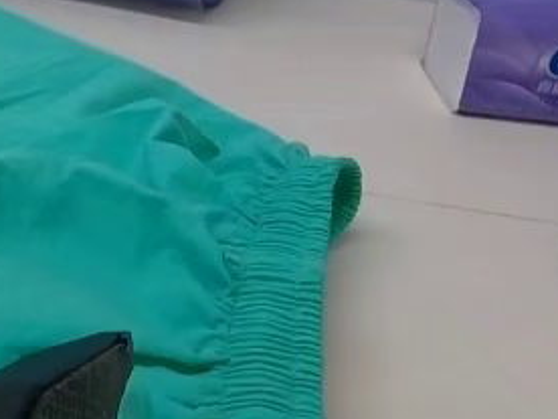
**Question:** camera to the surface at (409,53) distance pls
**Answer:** ~0.56 m

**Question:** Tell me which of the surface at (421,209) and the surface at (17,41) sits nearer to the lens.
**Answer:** the surface at (421,209)

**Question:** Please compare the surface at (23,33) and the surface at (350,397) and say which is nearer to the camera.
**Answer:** the surface at (350,397)

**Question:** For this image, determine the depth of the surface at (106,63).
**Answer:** ~0.40 m

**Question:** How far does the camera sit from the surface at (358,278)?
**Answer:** ~0.28 m

